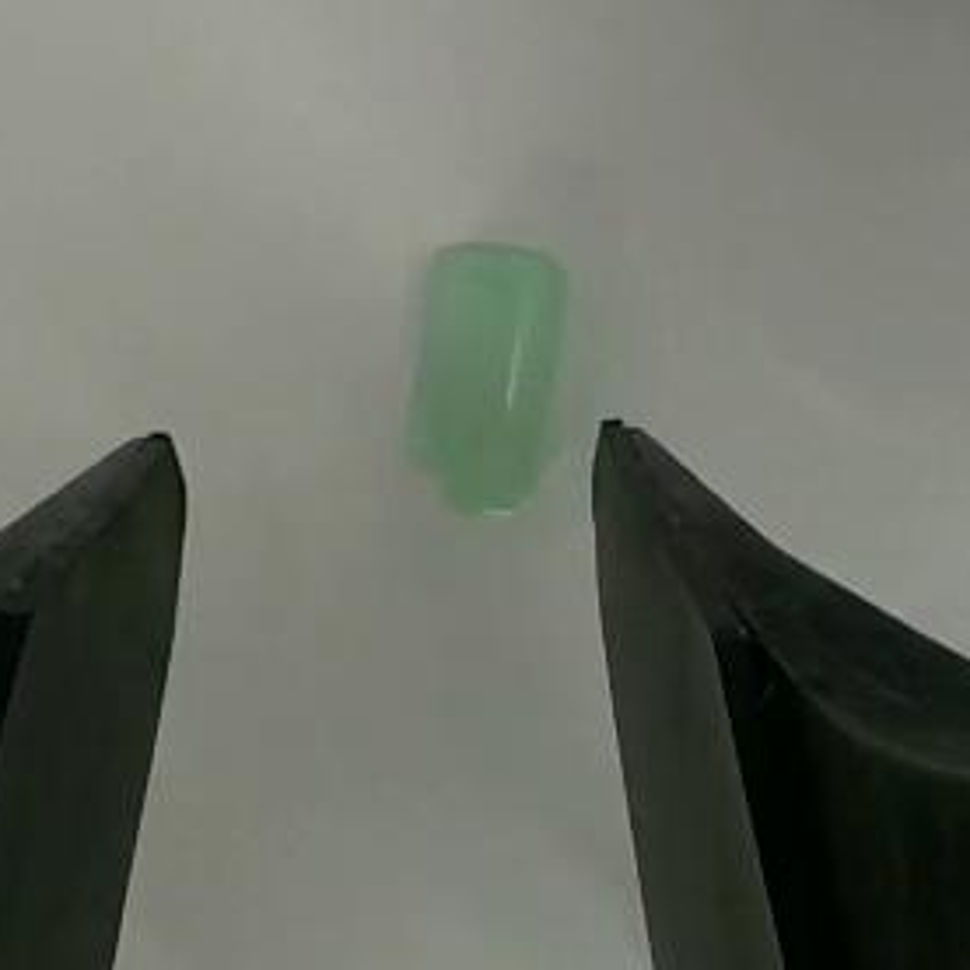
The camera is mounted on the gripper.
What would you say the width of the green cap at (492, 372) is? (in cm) Around 2.6 cm.
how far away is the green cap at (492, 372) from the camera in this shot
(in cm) Around 24.1 cm.
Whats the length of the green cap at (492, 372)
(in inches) Around 1.9 in.
